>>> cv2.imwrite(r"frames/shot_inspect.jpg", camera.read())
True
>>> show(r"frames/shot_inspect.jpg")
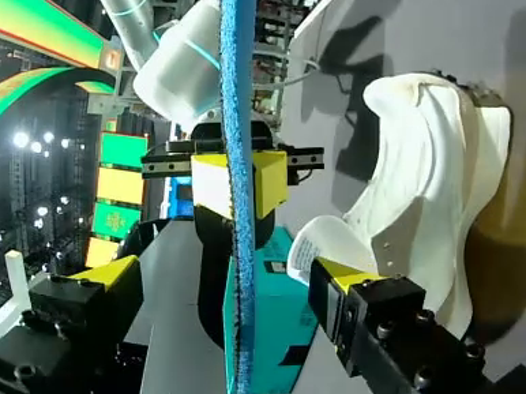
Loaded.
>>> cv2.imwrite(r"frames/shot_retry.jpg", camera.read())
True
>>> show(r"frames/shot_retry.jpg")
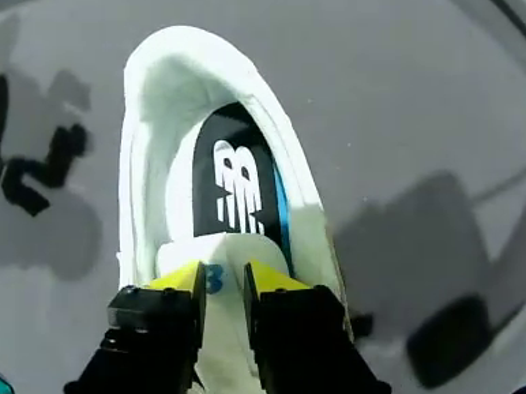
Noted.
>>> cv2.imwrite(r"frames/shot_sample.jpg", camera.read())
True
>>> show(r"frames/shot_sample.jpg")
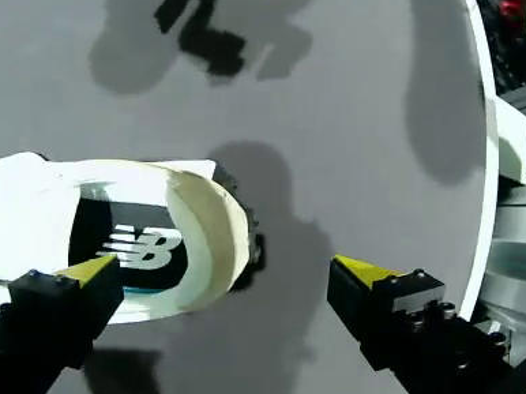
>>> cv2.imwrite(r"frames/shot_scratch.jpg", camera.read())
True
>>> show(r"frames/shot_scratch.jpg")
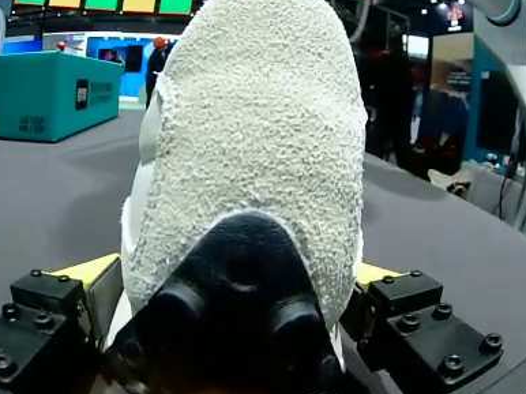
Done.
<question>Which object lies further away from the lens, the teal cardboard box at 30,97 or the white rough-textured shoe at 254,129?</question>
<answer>teal cardboard box</answer>
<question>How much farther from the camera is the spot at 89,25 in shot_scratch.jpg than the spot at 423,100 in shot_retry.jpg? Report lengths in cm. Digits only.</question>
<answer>385.7</answer>
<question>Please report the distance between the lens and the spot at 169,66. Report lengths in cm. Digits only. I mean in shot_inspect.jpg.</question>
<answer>31.6</answer>
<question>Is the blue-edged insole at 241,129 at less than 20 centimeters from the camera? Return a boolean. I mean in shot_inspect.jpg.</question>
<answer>True</answer>
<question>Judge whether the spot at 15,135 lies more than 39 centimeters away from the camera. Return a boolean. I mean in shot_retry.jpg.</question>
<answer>False</answer>
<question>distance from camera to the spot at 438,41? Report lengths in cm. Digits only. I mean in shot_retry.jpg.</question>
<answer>20.9</answer>
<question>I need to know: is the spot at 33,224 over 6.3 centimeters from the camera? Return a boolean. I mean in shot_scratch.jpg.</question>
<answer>True</answer>
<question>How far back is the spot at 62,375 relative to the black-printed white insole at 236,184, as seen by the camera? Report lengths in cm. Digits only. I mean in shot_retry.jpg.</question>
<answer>3.6</answer>
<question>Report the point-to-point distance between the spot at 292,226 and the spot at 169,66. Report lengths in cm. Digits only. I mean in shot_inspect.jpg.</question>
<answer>53.4</answer>
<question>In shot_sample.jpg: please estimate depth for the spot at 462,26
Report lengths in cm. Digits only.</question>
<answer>27.0</answer>
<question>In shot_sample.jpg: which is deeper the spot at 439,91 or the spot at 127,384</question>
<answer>spot at 439,91</answer>
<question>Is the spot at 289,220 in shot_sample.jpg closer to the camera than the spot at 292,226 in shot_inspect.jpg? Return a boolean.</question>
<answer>True</answer>
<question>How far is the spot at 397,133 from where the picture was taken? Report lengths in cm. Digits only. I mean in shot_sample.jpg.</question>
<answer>24.4</answer>
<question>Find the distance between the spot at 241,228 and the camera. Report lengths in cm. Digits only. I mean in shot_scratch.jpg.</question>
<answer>6.3</answer>
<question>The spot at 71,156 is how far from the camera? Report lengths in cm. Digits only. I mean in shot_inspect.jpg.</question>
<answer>542.8</answer>
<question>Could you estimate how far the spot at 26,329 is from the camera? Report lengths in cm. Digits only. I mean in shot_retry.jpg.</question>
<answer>18.5</answer>
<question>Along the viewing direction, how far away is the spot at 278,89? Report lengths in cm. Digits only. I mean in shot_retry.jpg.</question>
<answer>20.3</answer>
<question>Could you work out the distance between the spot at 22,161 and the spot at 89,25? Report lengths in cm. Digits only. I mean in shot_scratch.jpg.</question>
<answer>581.2</answer>
